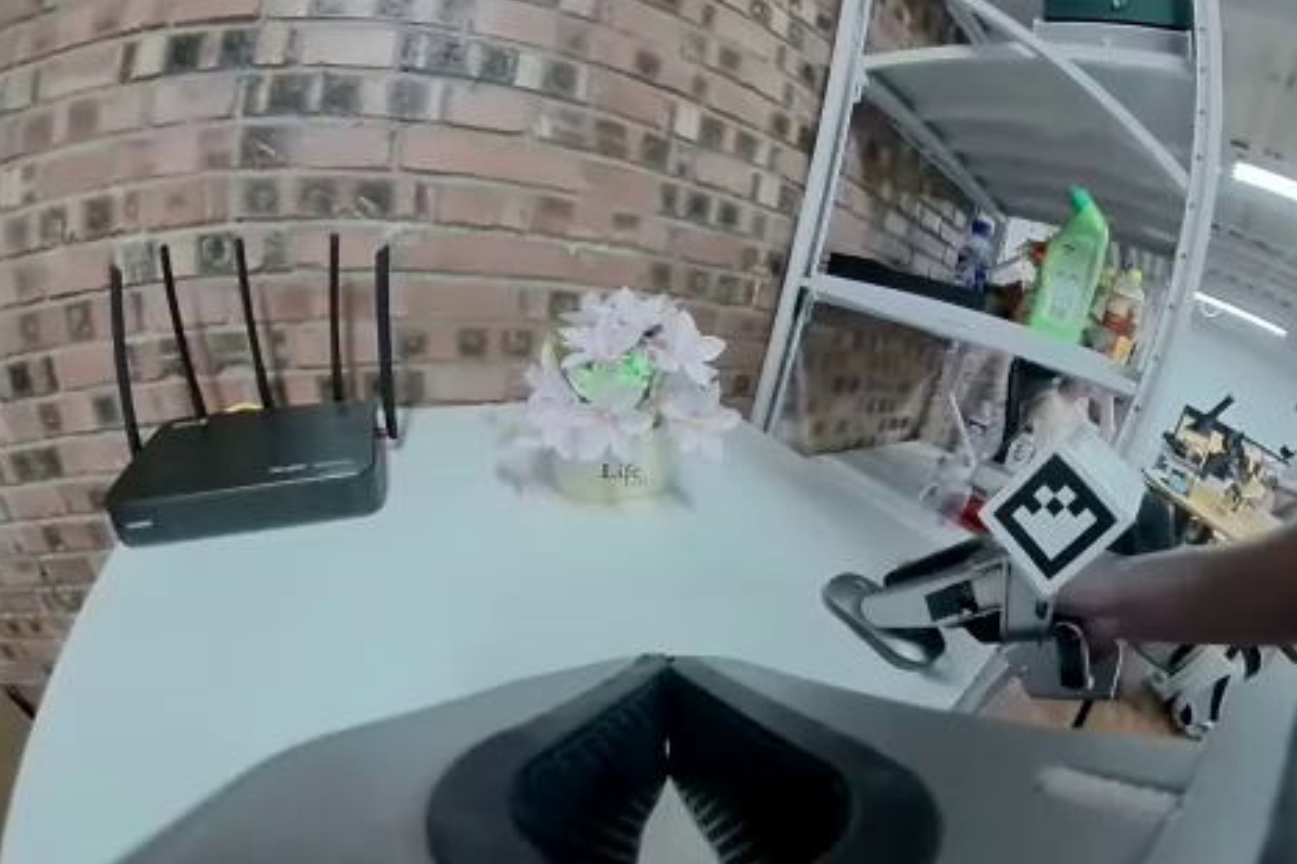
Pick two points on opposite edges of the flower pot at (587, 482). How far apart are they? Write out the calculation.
Real size ~ 12.1 cm
Opposite edges: (559, 488), (674, 456)
Size in pixels = sqrt((674 - 559)**2 + (488 - 456)**2) = 119 px
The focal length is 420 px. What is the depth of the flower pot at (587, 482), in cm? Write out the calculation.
Depth = focal length * real size / size in pixels = 420 * 12.1 / 119 = 42.7 cm
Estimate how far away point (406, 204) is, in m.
0.422
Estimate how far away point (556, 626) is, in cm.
27.2
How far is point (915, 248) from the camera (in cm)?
95.7
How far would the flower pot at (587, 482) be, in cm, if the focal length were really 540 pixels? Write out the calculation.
Depth = focal length * real size / size in pixels = 540 * 12.1 / 119 = 54.9 cm
